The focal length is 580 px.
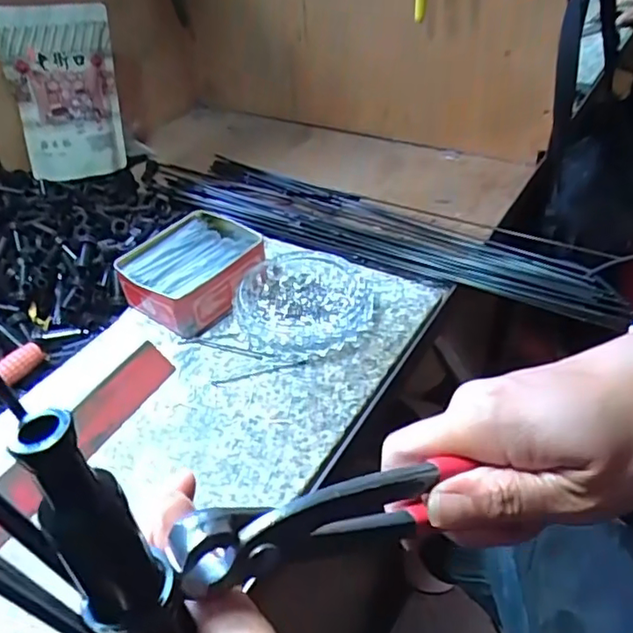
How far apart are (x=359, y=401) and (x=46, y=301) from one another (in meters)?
0.35

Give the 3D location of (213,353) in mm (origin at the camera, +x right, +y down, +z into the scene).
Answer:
(-93, 33, 522)

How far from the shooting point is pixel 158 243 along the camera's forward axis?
1.935 ft

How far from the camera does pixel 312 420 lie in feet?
1.50

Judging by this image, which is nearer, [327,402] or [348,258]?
[327,402]

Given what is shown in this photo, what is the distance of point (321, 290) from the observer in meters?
0.56

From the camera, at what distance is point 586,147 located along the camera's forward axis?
0.81 meters

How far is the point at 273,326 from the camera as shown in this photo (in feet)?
1.72

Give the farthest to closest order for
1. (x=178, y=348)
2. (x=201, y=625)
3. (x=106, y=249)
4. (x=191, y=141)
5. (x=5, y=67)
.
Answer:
(x=191, y=141) → (x=5, y=67) → (x=106, y=249) → (x=178, y=348) → (x=201, y=625)

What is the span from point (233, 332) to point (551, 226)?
422 mm

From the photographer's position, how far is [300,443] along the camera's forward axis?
17.39 inches

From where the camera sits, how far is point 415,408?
1.32m

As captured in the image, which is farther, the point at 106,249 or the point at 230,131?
the point at 230,131

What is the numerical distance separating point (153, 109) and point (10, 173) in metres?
0.37

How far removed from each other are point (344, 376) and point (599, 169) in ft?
1.91

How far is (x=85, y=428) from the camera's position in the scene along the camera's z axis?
1.485 ft

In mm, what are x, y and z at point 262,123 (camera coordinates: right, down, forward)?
(-94, -339, 1013)

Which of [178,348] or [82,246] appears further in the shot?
[82,246]

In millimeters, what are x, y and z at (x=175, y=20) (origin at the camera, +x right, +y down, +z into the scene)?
(-225, -472, 916)

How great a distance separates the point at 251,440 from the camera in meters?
0.45

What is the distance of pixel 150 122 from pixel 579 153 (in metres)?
0.73

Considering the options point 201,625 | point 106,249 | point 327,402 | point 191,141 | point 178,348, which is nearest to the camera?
point 201,625

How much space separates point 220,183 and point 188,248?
224 mm
